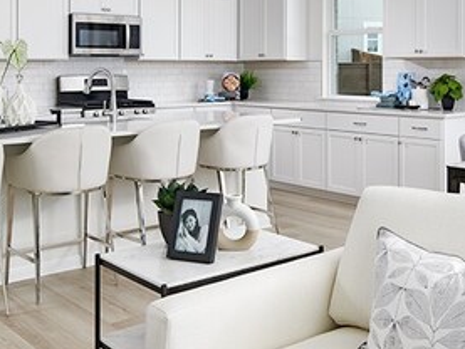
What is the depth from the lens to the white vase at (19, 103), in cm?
409.0
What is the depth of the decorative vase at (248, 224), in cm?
223.6
